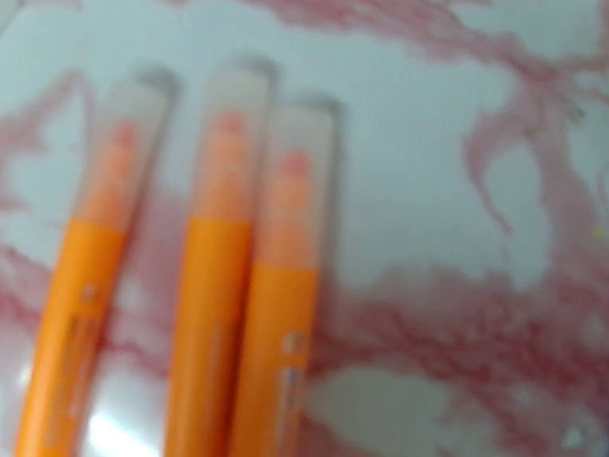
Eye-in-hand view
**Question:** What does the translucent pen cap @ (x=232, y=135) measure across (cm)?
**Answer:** 1.5 cm wide.

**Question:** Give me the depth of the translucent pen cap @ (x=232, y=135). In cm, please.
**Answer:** About 13.1 cm.

